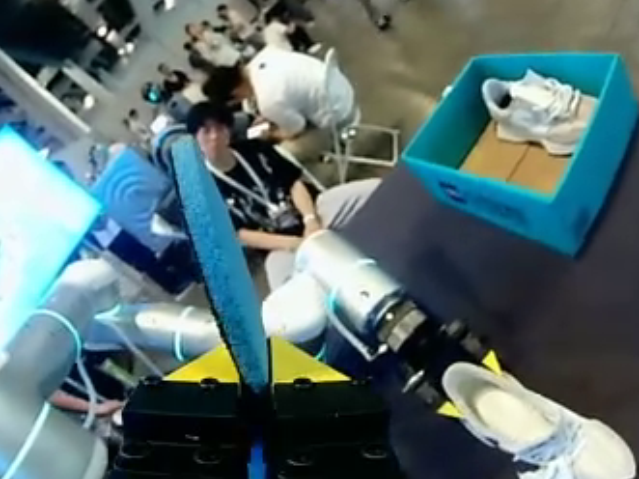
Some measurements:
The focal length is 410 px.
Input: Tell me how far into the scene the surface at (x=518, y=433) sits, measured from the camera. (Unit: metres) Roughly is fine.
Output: 0.37 m
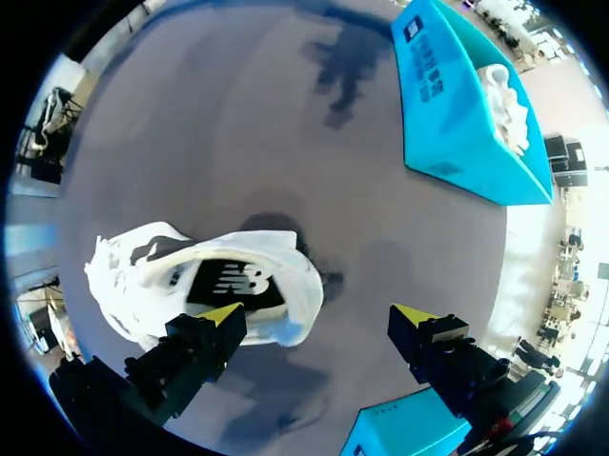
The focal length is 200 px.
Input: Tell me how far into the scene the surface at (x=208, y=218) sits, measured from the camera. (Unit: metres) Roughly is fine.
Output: 0.20 m
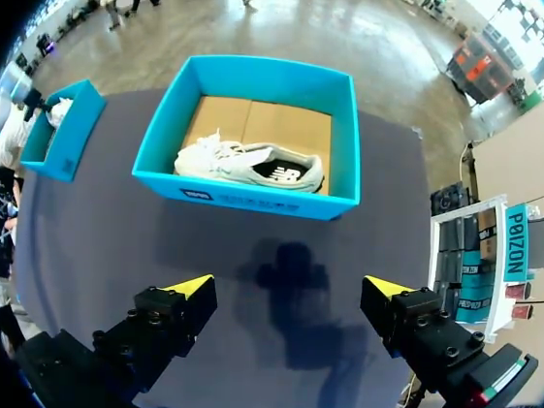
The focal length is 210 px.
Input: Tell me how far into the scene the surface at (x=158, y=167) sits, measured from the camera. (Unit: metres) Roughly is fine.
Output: 0.36 m
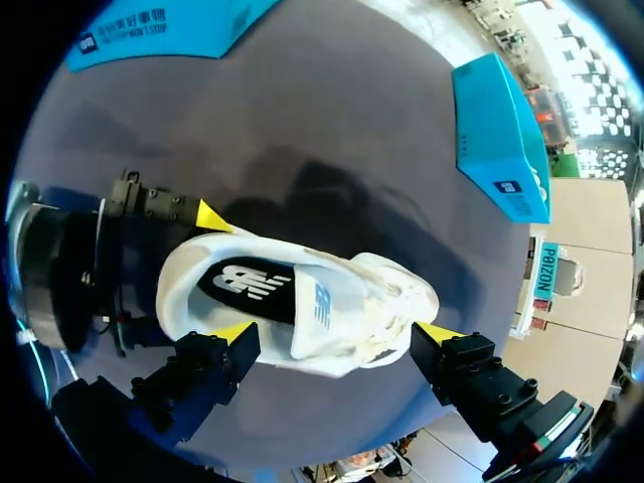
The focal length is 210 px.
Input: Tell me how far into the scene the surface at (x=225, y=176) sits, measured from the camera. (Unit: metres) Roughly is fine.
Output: 0.18 m
